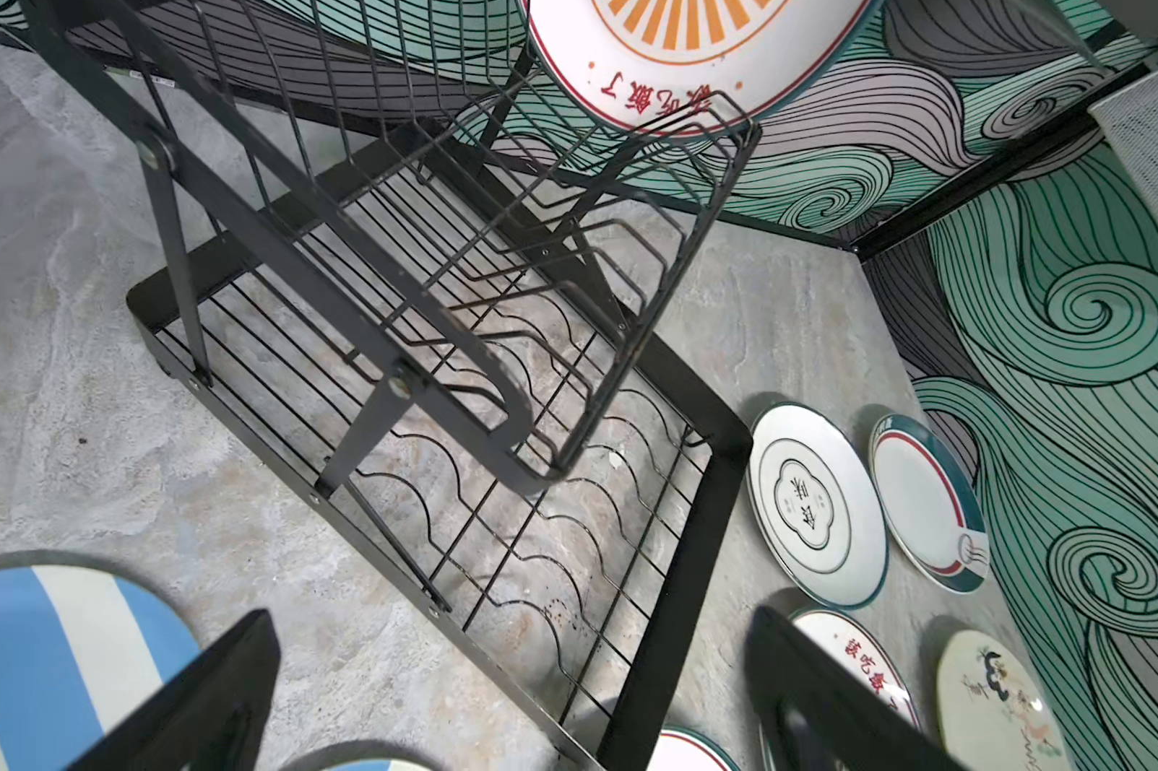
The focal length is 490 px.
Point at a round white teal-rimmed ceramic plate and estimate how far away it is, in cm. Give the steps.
Position in the image: (692, 5)
Edge pixels: (530, 19), (864, 19)
Size in the image = 864 - 530 = 334 px
True size ≈ 17.1 cm
Distance from the camera = focal length * true size / size in the image = 490 * 17.1 / 334 = 25.1 cm
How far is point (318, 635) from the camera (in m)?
0.309
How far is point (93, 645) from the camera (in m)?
0.262
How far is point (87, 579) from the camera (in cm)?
27.0
